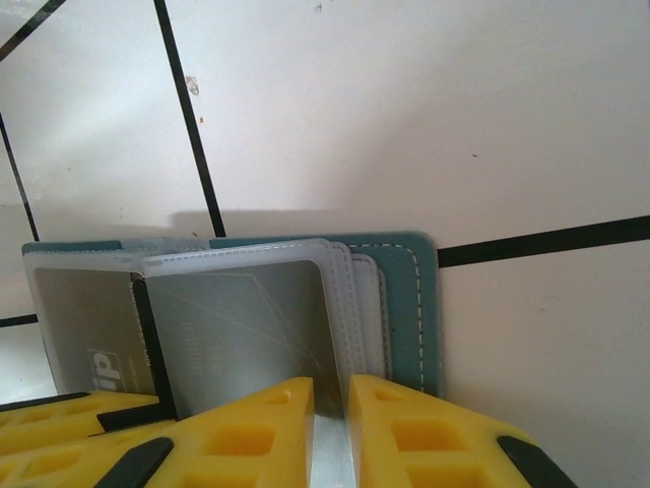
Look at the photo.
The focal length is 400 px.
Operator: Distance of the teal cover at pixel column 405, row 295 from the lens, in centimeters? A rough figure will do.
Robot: 9cm.
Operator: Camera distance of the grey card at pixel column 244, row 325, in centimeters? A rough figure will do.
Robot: 10cm.
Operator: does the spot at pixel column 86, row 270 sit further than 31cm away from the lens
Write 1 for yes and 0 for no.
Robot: 0
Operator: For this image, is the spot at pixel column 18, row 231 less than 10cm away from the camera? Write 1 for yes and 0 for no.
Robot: 0
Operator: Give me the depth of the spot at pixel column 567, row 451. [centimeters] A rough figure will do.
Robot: 8cm.
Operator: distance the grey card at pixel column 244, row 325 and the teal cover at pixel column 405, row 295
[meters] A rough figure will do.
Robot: 0.04m.
